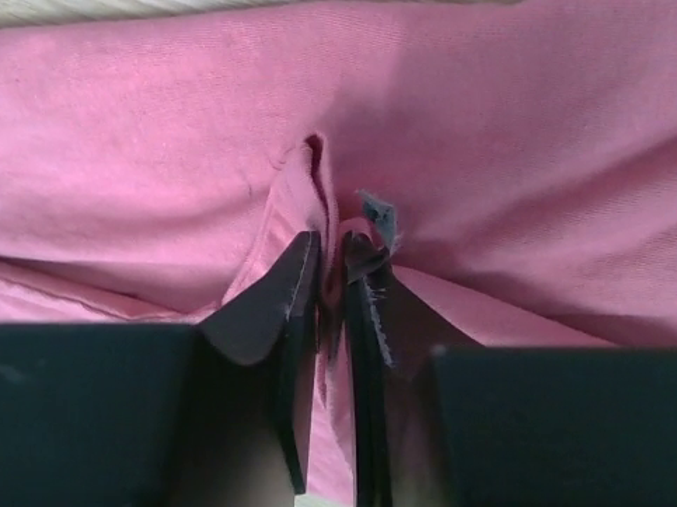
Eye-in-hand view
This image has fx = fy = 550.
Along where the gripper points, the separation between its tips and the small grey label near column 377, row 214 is 1 cm.
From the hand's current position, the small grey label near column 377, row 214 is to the right.
